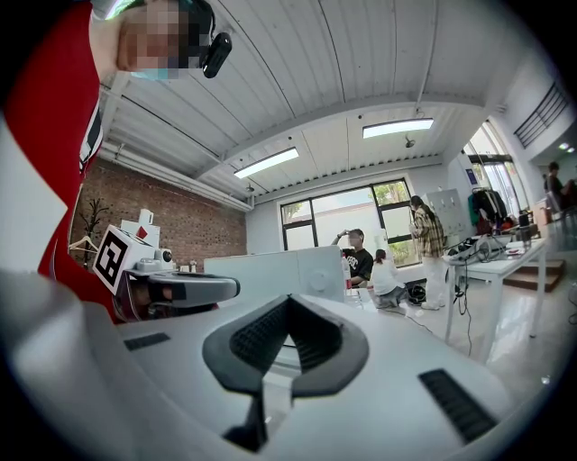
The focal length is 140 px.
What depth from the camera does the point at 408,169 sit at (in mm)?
2558

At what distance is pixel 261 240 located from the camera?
12.711 ft

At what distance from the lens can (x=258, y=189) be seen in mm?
3515

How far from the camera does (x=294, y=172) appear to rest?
295.4cm

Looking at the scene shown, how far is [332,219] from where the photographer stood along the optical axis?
336.3 centimetres

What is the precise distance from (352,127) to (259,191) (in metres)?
2.66

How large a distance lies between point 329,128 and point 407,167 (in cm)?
229.7

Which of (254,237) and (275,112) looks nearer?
(275,112)

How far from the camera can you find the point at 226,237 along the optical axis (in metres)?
3.33

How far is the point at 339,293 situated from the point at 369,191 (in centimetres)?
358.8

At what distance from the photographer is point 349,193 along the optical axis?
10.746 ft

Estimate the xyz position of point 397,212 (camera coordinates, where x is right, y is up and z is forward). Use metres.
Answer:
(2.627, 0.412, 2.792)

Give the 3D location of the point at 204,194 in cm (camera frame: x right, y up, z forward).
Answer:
(-190.3, 78.6, 272.4)

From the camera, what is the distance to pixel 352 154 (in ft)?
8.04

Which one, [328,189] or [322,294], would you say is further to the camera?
[328,189]

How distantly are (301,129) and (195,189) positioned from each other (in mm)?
2338
